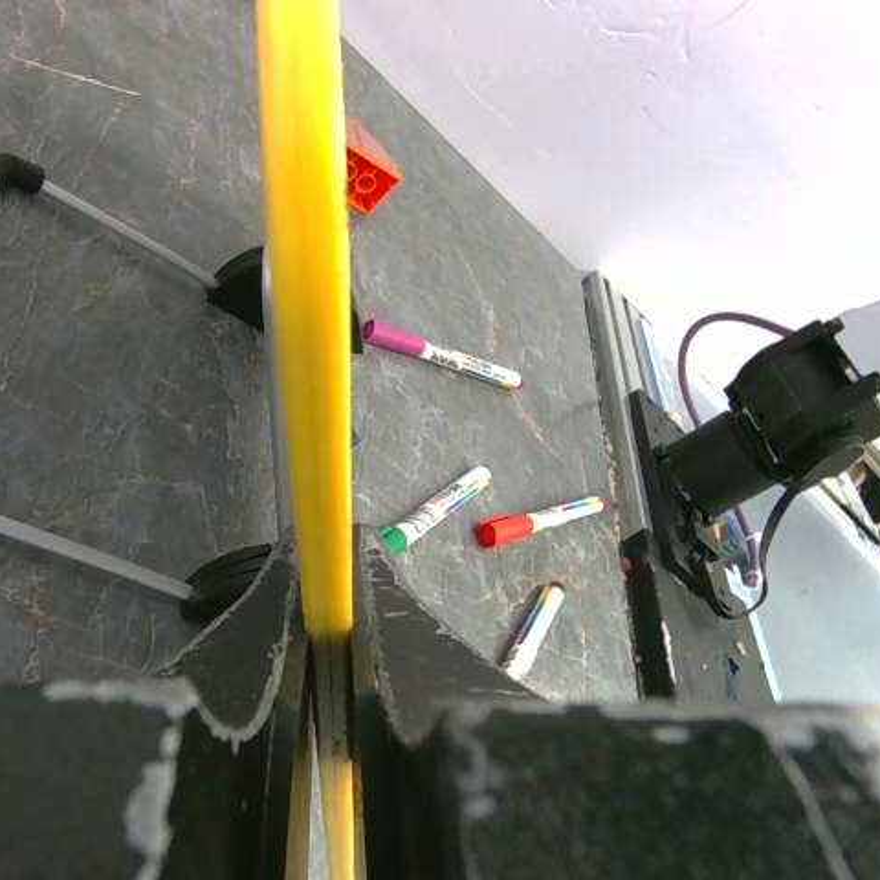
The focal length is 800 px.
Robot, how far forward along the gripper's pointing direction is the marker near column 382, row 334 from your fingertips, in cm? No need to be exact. Close to 22 cm.
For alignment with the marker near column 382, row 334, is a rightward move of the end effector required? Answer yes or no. Yes
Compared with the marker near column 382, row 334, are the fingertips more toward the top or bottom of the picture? The fingertips are closer to the bottom edge than the marker near column 382, row 334.
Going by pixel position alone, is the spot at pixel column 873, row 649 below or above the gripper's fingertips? The spot at pixel column 873, row 649 appears below the gripper's fingertips in the camera image.
